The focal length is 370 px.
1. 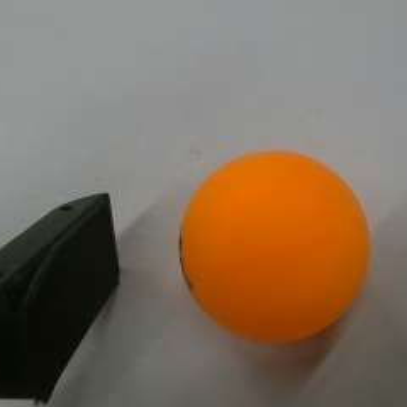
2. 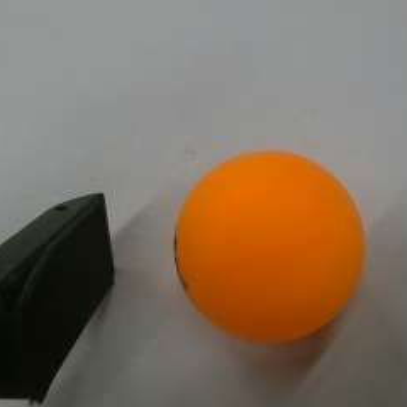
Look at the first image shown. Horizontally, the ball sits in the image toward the right.
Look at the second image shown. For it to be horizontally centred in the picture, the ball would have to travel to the left.
